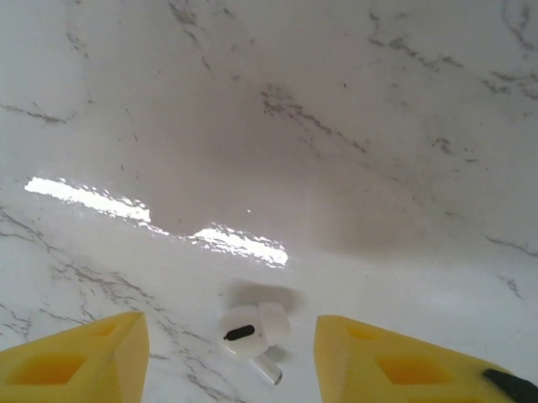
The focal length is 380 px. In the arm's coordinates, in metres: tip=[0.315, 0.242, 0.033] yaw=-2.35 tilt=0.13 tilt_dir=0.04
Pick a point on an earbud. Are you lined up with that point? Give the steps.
Earbud: at (250, 329)
Where the gripper would land: (239, 272)
Error right in the picture ~ 0.003 m
Error up in the picture ~ -0.021 m
Picture right, in the arm's axes = (cos(yaw), sin(yaw)) = (cos(-2.35), sin(-2.35)) = (-0.703, -0.711)
Picture up, in the arm's axes = (-sin(yaw), cos(yaw)) = (0.711, -0.703)
Move = error right * picture right + error up * picture up = 0.003 * (-0.703, -0.711) + (-0.021) * (0.711, -0.703) = (-0.017, 0.013) m
Goal = tip + move = (0.315, 0.242) + (-0.017, 0.013) = (0.298, 0.255) m
Length of the move = sqrt((-0.017)**2 + 0.013**2) = 0.021 m
Lined up (within 0.02 m)? 0.021 >= 0.02, so no
